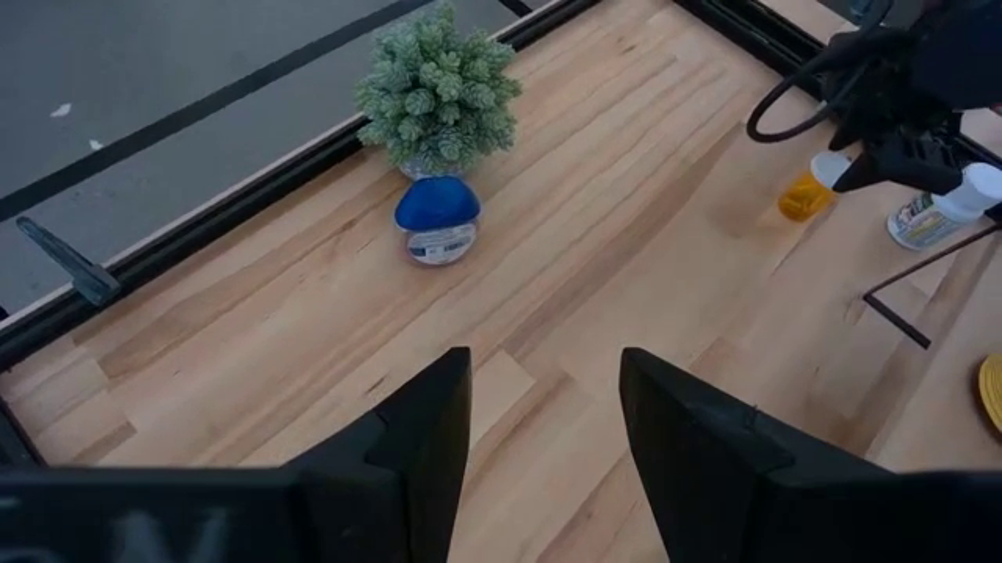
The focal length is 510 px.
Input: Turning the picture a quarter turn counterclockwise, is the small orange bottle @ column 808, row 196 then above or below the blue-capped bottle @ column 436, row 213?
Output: above
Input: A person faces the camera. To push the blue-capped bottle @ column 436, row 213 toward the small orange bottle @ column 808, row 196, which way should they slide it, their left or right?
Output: left
